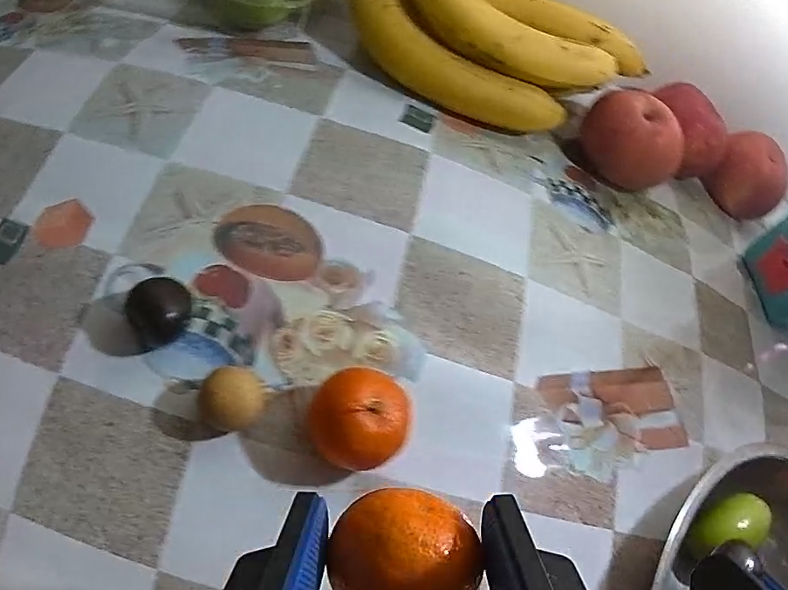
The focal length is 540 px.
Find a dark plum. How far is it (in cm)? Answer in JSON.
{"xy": [159, 311], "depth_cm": 19.6}
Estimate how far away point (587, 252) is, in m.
0.305
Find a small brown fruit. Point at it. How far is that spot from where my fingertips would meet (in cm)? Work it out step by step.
Where the fingertips would meet: at (396, 505), depth ~ 13.1 cm
Small brown fruit: at (233, 398), depth ~ 19.4 cm
Ahead = object depth - fingertip depth = 19.4 - 13.1 = 6.3 cm
Right of the fingertips ~ -6.1 cm
Down from the fingertips ~ -2.3 cm
Distance = sqrt(ahead**2 + right**2 + down**2) = sqrt(6.3**2 + (-6.1)**2 + (-2.3)**2) = 9.1 cm
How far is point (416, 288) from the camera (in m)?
0.260
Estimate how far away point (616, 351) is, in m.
0.284
